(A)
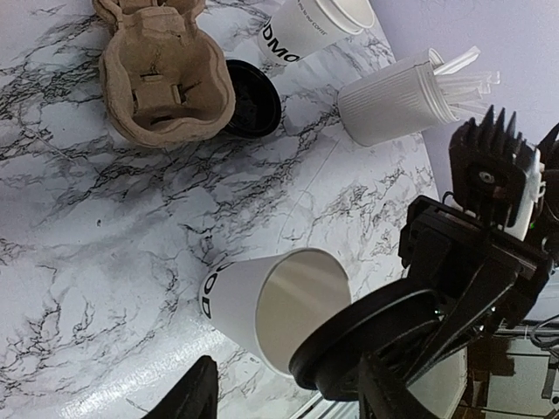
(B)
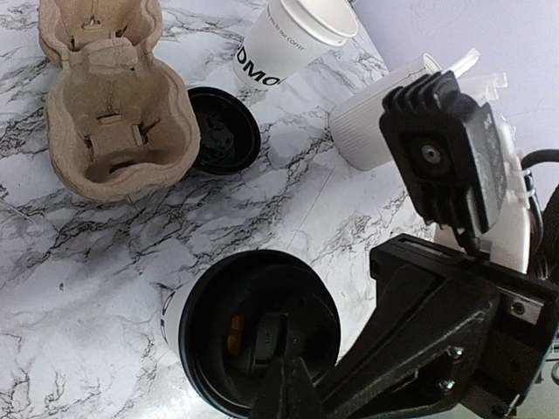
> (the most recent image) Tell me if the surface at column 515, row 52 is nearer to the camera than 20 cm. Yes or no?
no
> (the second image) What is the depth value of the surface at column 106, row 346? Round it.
about 17 cm
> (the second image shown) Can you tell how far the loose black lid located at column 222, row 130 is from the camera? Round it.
about 28 cm
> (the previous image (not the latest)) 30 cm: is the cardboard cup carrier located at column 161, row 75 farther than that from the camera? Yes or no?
no
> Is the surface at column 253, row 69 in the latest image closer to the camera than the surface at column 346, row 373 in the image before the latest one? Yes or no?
no
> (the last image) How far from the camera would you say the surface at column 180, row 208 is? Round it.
about 24 cm
